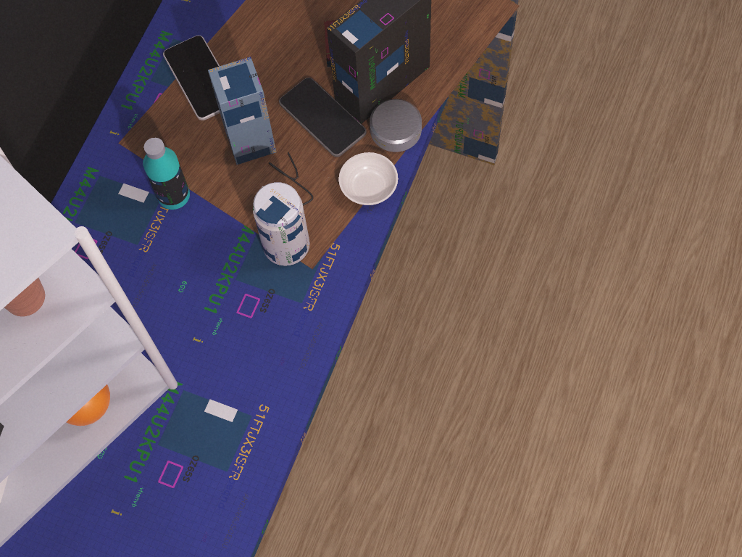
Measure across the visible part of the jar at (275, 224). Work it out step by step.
Physical size: about 7.1 cm
Edges: (258, 229), (304, 218)
Size in the image = sqrt((304 - 258)^2 + (229 - 218)^2) = 47 px
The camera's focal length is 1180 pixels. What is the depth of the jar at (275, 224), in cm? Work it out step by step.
Depth = focal length * physical size / size in the image = 1180 * 7.1 / 47 = 178.3 cm
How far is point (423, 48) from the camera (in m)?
1.930
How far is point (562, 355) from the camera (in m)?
2.768
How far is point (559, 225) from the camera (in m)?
2.900
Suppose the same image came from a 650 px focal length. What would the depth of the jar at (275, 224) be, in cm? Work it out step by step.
Depth = focal length * physical size / size in the image = 650 * 7.1 / 47 = 98.2 cm
